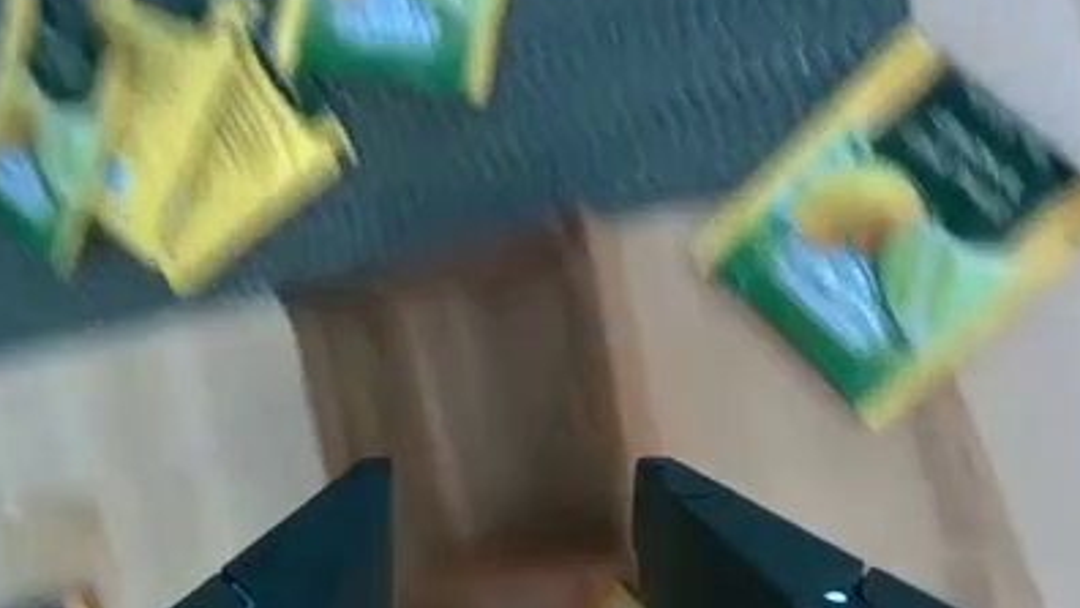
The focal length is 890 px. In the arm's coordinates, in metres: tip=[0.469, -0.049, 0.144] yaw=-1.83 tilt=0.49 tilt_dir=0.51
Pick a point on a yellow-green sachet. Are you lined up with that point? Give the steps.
Yellow-green sachet: at (912, 224)
Where the gripper would land: (663, 420)
Gap right in the picture: about 0.062 m
Gap up in the picture: about 0.052 m
Picture right, in the arm's axes = (cos(yaw), sin(yaw)) = (cos(-1.83), sin(-1.83)) = (-0.256, -0.967)
Picture up, in the arm's axes = (-sin(yaw), cos(yaw)) = (0.967, -0.256)
Move = gap right * picture right + gap up * picture up = 0.062 * (-0.256, -0.967) + 0.052 * (0.967, -0.256) = (0.034, -0.073) m
Goal = tip + move = (0.469, -0.049) + (0.034, -0.073) = (0.503, -0.122) m
Distance to move = sqrt(0.034^2 + (-0.073)^2) = 0.081 m
Lined up (within 0.02 m)? 0.081 >= 0.02, so no
